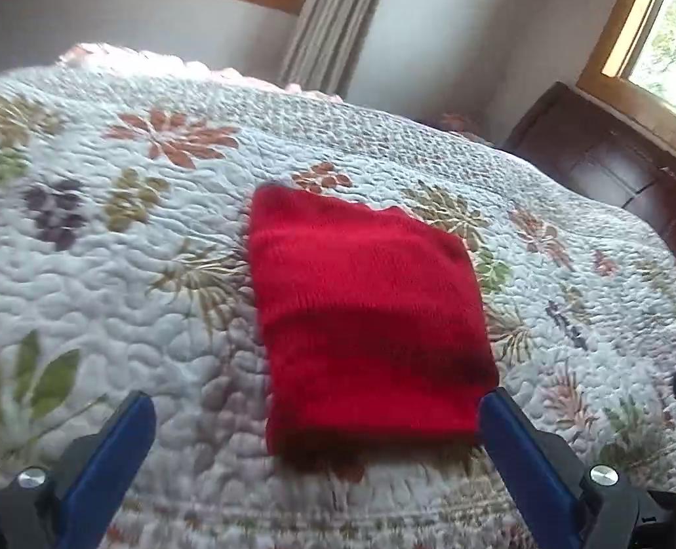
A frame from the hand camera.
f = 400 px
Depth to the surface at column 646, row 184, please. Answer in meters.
Roughly 1.196 meters.

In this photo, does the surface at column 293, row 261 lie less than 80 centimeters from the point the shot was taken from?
yes

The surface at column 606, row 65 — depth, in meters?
It's 1.445 meters away.

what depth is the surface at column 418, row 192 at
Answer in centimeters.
That's 56.2 centimeters.

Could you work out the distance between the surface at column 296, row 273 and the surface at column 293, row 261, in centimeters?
Estimated: 1.4 centimeters.

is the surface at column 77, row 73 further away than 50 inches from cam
no

